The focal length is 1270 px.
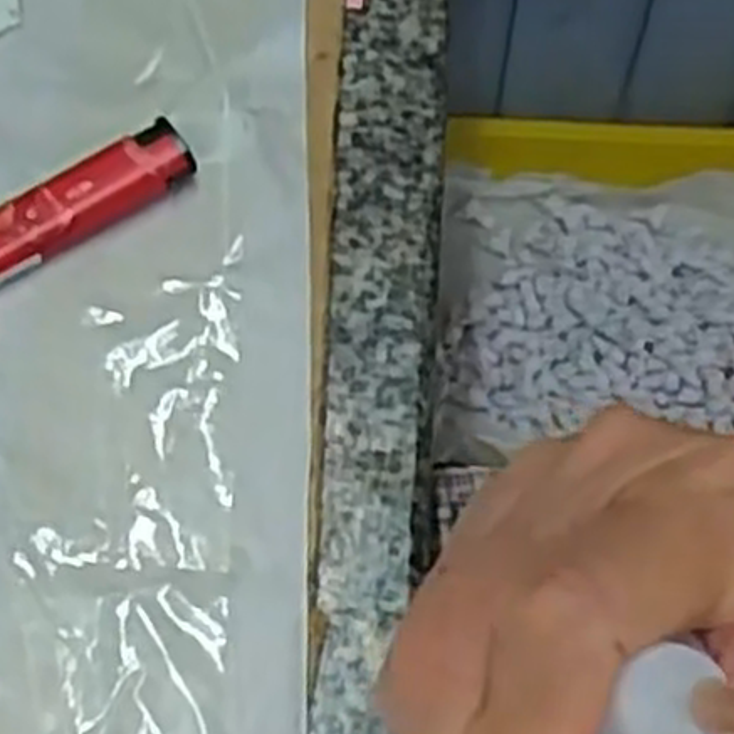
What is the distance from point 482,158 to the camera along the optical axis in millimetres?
1273

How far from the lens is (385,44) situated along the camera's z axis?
1.297ft

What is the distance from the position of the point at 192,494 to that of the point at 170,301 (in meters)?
0.056

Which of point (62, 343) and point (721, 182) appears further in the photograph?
point (721, 182)

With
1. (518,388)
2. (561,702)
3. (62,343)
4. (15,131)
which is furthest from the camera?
(518,388)

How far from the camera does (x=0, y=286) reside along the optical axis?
332mm

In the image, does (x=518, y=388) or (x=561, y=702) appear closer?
(x=561, y=702)

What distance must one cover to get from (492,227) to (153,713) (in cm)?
104.0

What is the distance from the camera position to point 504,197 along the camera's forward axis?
1.284 meters

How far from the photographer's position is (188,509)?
30.2 centimetres

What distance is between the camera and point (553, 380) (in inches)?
46.12

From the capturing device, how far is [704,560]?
18.2cm

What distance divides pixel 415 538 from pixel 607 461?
0.111 meters

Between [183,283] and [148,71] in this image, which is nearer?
[183,283]

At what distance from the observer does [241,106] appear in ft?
1.208

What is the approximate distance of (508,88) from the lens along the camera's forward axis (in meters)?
1.232

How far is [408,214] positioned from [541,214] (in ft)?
3.084

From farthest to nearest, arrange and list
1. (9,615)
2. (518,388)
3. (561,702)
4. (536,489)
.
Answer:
(518,388)
(9,615)
(536,489)
(561,702)

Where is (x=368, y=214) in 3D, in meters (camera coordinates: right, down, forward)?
(0.000, -0.042, 0.360)

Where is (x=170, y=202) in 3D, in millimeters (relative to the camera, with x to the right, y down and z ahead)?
(-53, -44, 348)

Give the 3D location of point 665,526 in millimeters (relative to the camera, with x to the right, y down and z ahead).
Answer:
(44, 23, 185)

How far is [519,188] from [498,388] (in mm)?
226

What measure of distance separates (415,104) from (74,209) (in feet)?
0.355
